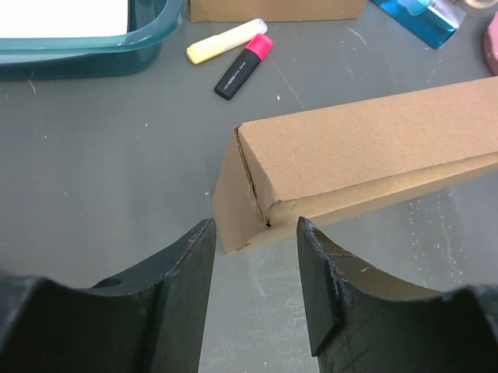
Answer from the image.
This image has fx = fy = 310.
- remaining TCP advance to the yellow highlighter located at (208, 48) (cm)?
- approx. 29.4 centimeters
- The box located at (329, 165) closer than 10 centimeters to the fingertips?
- yes
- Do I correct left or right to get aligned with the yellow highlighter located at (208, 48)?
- left
